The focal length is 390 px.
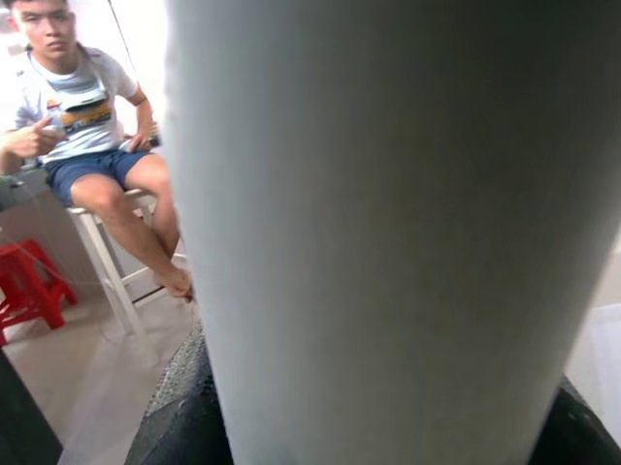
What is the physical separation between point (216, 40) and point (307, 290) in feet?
0.10

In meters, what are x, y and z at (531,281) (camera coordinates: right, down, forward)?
(0.027, 0.006, 0.049)

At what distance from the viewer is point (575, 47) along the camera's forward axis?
1.54 inches

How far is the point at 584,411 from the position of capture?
6.3 cm

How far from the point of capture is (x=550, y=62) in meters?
0.04

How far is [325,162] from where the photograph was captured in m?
0.04

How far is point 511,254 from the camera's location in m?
0.05

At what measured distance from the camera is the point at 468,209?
0.04 meters

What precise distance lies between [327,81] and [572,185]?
30mm

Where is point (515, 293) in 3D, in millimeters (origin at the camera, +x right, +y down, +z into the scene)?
(25, 8, 49)

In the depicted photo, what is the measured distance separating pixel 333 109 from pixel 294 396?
0.04m

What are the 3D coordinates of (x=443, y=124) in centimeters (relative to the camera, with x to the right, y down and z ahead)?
(1.4, -1.1, 4.1)

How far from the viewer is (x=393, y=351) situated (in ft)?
0.17

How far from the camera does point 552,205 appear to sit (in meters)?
0.04

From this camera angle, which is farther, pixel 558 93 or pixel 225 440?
pixel 225 440

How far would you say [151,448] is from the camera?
56 mm
